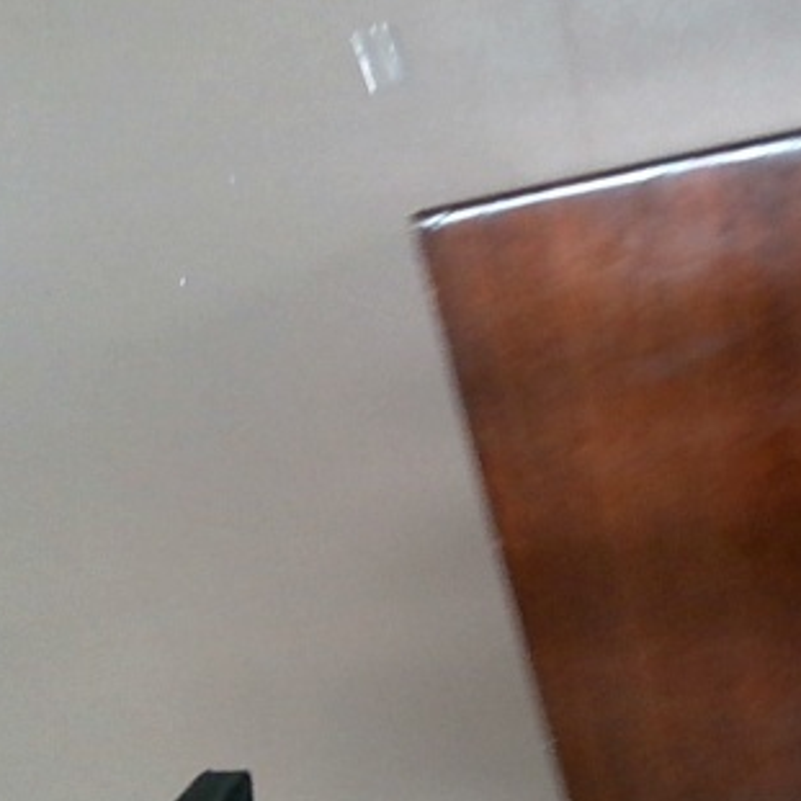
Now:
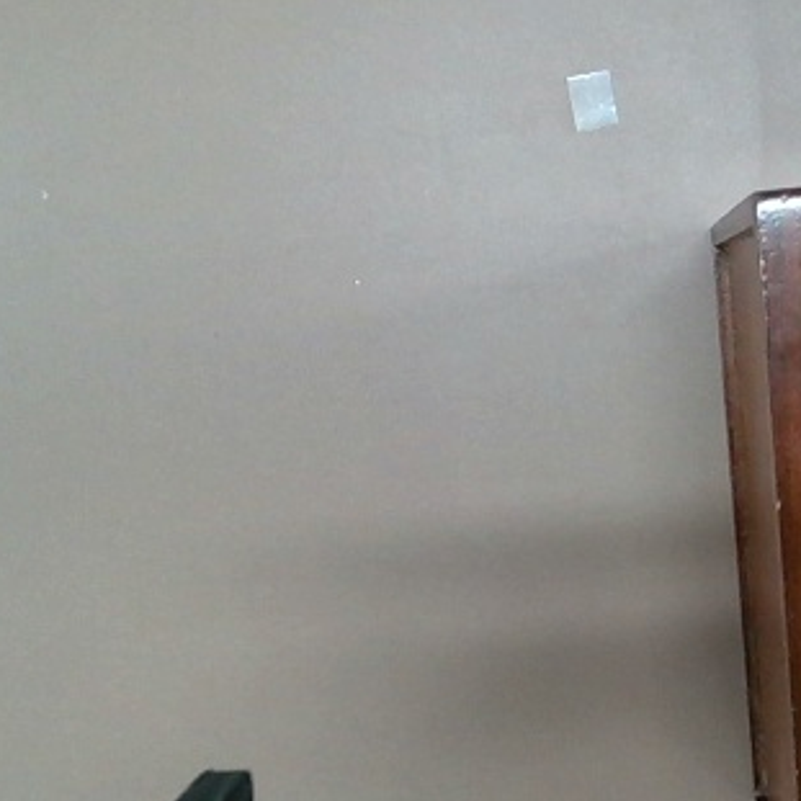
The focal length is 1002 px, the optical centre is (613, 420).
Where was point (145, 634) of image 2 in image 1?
[59, 639]
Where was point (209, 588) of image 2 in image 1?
[107, 593]
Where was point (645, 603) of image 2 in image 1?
hidden
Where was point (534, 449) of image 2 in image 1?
[386, 432]
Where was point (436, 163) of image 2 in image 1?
[233, 148]
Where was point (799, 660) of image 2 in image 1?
[547, 697]
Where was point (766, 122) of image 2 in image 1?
[572, 55]
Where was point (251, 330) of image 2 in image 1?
[90, 343]
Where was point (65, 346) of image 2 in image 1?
out of view
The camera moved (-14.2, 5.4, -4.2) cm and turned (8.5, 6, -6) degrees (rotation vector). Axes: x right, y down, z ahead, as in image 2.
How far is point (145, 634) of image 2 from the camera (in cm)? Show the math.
Same point in image 1: (59, 639)
Lens distortion: small
Corrected for the turn = (59, 639) rotated by (-8.5, -6, 6) degrees = (-146, 750)
Shift in x = -146 - 145 = -291 px
Pixels from centre = -146 - 613 = -759 px
Depth = (focal length × move right - pixels from centre × move ahead) / shift = (1002 × (-14.2) - (-759) × (-4.2)) / (-291) = (-14228.4 - 3187.8) / (-291) = -17416.2 / (-291) = 59.8 cm
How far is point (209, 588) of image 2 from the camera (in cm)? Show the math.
Same point in image 1: (107, 593)
Lens distortion: small
Corrected for the turn = (107, 593) rotated by (-8.5, -6, 6) degrees = (-79, 701)
Shift in x = -79 - 209 = -288 px
Pixels from centre = -79 - 613 = -692 px
Depth = (focal length × move right - pixels from centre × move ahead) / shift = (1002 × (-14.2) - (-692) × (-4.2)) / (-288) = (-14228.4 - 2906.4) / (-288) = -17134.8 / (-288) = 59.5 cm
